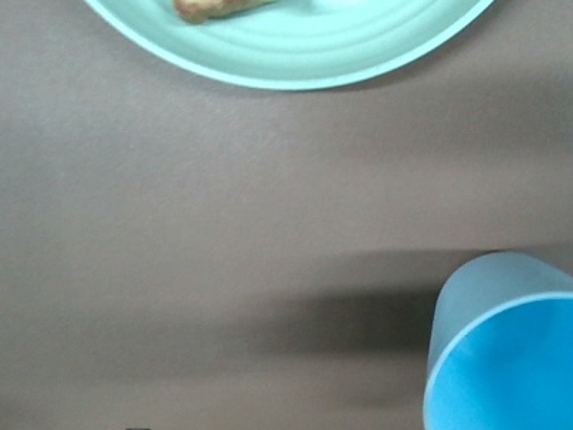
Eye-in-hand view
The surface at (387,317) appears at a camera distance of 0.242 m.
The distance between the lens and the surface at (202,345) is 0.259 m.
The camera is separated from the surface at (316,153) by 0.233 m.
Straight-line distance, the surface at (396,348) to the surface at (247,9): 0.154 m.
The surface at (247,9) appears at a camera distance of 0.214 m.
